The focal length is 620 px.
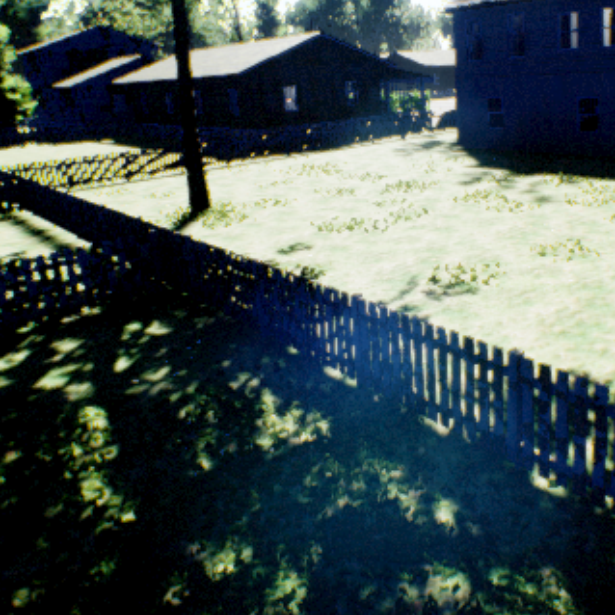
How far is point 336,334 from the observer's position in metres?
8.54

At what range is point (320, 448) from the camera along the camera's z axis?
7.15 metres

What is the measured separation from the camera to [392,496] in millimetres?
6321

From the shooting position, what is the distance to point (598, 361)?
829cm

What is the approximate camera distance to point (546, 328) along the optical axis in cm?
944

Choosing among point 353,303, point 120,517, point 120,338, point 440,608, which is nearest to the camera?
point 440,608

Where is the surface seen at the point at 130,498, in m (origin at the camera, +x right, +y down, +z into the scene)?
(-1.76, 1.90, 6.87)

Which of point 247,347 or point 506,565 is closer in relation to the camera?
point 506,565

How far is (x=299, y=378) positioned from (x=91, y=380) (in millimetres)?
3063

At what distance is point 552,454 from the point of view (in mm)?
6577

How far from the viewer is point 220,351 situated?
9998 mm

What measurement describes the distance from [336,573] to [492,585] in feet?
4.19

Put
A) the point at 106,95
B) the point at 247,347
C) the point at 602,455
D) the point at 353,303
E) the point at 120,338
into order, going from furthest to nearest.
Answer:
1. the point at 106,95
2. the point at 120,338
3. the point at 247,347
4. the point at 353,303
5. the point at 602,455

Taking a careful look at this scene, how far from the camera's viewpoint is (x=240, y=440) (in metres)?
7.47

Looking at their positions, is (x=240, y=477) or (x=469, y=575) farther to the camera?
(x=240, y=477)

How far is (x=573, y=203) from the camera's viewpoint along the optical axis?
55.9 ft

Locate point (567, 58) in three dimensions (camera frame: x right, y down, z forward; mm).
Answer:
(11235, -10711, 24473)

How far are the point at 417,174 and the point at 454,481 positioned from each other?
19160 mm

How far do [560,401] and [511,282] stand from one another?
6.18m

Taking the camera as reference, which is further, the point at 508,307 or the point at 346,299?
the point at 508,307

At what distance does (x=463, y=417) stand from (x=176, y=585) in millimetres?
3254

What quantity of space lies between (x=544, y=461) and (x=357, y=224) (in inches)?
451

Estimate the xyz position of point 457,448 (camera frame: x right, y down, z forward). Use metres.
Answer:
(1.68, 1.54, 6.90)
